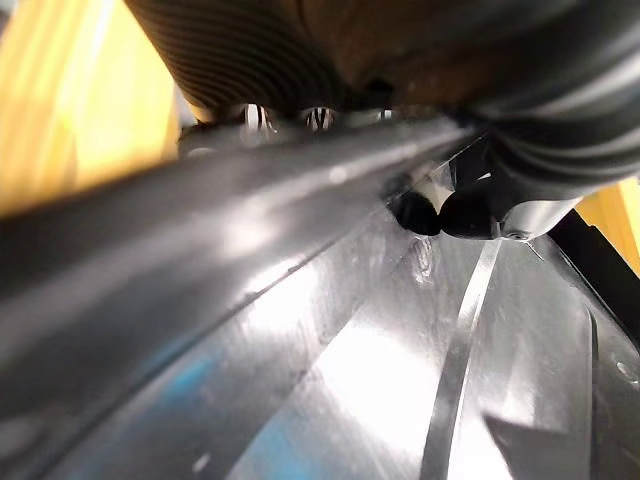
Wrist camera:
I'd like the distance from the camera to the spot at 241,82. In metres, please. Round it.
The range from the camera to the spot at 241,82 is 0.07 m.
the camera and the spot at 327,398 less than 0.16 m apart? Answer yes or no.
yes
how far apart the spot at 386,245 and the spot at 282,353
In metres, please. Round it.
The Euclidean distance from the spot at 386,245 to the spot at 282,353 measures 0.04 m.
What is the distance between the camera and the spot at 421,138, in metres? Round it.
Relative to the camera, the spot at 421,138 sits at a depth of 0.05 m.
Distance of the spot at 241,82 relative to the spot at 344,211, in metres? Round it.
The distance of the spot at 344,211 from the spot at 241,82 is about 0.04 m.
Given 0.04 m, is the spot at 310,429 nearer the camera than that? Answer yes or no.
no
